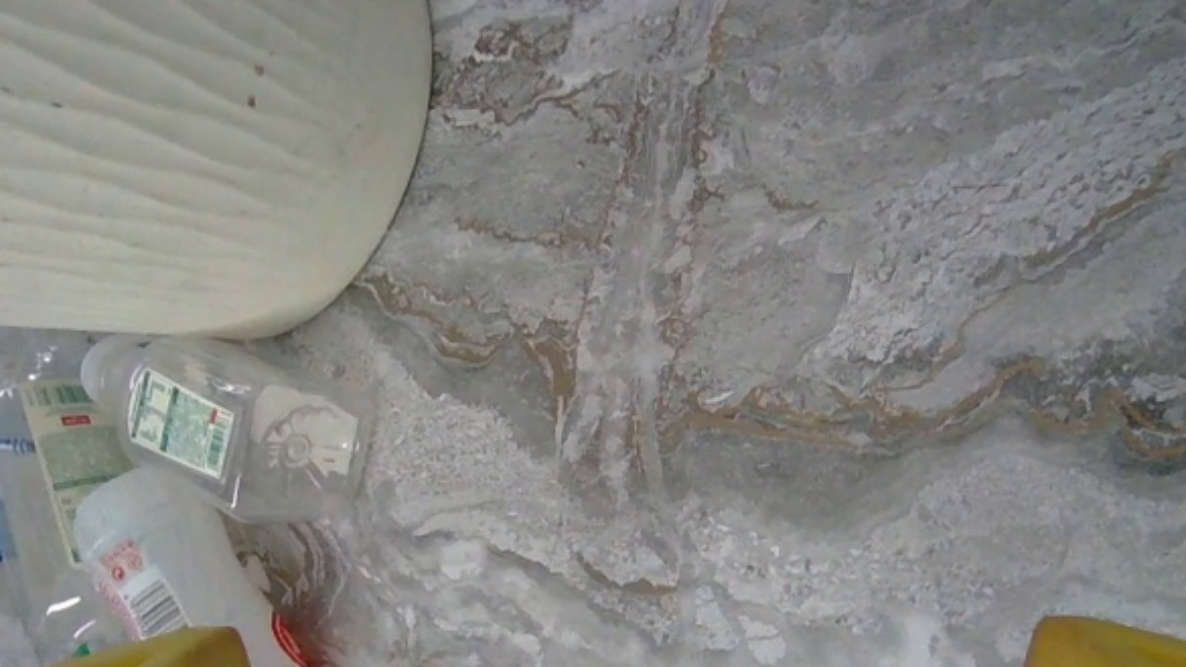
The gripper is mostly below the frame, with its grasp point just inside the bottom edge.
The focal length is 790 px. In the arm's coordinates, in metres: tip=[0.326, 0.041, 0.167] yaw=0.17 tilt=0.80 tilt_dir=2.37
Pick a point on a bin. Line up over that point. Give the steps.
Bin: pixel (165, 100)
Going straight down, the gripper lands at: (921, 564)
Error right in the picture ≈ -0.203 m
Error up in the picture ≈ 0.153 m
Picture right, in the arm's axes = (cos(yaw), sin(yaw)) = (cos(0.17), sin(0.17)) = (0.986, 0.169)
Picture up, in the arm's axes = (-sin(yaw), cos(yaw)) = (-0.169, 0.986)
Move = error right * picture right + error up * picture up = -0.203 * (0.986, 0.169) + 0.153 * (-0.169, 0.986) = (-0.226, 0.117) m
Goal = tip + move = (0.326, 0.041) + (-0.226, 0.117) = (0.100, 0.158) m
Length of the move = sqrt((-0.226)^2 + 0.117^2) = 0.254 m
Lined up before the move (within 0.02 m)? 0.254 >= 0.02, so no
